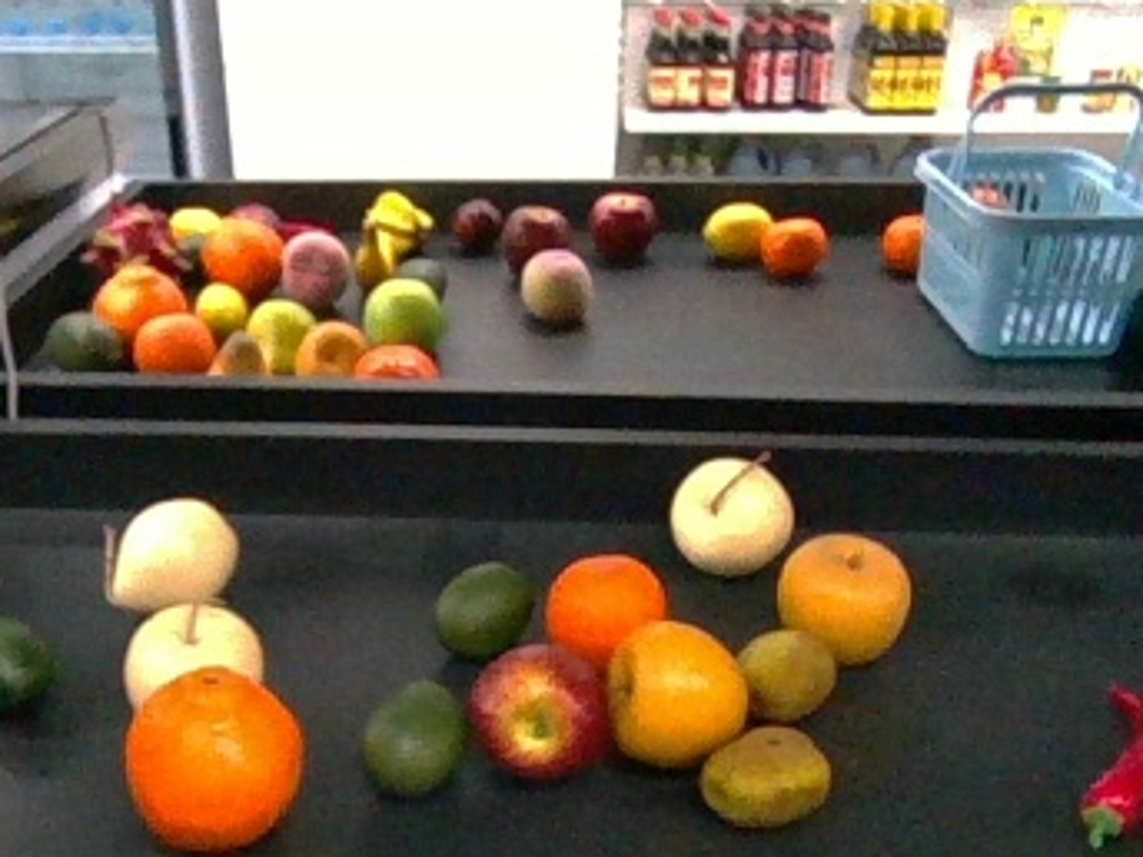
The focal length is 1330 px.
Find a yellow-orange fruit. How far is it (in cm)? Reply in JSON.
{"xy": [679, 689], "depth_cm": 75.6}
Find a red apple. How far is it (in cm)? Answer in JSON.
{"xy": [536, 712], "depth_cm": 74.2}
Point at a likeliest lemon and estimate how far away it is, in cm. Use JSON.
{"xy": [735, 234], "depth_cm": 166.7}
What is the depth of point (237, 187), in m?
1.794
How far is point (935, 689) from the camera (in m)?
0.853
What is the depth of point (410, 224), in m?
1.693
